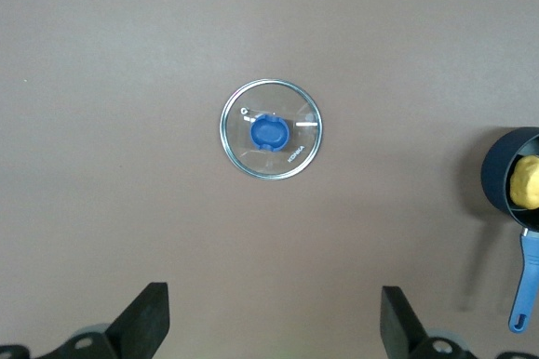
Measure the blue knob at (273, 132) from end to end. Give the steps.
True span ≈ 5.9 cm
Endpoints: (250, 132), (289, 132)
Apparent span = 289 − 250 = 39 px
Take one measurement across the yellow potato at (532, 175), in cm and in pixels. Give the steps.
True span ≈ 8.7 cm
Endpoints: (532, 155), (532, 208)
Apparent span = 208 − 155 = 53 px
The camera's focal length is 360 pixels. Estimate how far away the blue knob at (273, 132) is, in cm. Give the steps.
Distance from the camera = focal length × true span ÷ apparent span = 360 × 5.9 ÷ 39 = 54.5 cm
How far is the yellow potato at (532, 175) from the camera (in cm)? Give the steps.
Distance from the camera = focal length × true span ÷ apparent span = 360 × 8.7 ÷ 53 = 59.1 cm
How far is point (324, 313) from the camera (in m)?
0.69
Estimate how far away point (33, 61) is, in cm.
59.2
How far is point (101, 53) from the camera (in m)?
0.59
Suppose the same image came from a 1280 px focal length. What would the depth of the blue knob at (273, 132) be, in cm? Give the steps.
Distance from the camera = focal length × true span ÷ apparent span = 1280 × 5.9 ÷ 39 = 193.6 cm
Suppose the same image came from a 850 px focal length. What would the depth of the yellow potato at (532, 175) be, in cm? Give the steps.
Distance from the camera = focal length × true span ÷ apparent span = 850 × 8.7 ÷ 53 = 139.5 cm
